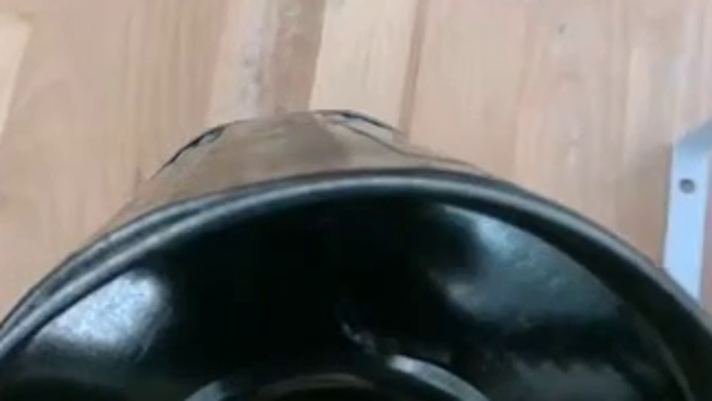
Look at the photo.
### What distance is pixel [618, 185] from the camera at? Don't use digits.
Thirty-three centimetres

### Need the farther of pixel [281, 371] and pixel [16, 49] from the camera.
Pixel [16, 49]

### Give the depth of pixel [171, 139] relative to the camera. Don't use digits.
Thirty-two centimetres

### What is the distance between the camera and pixel [33, 386]? Don't use digits.
Seven centimetres

### From pixel [171, 139], how far is pixel [618, 185]? Don't use digits.
Twenty centimetres

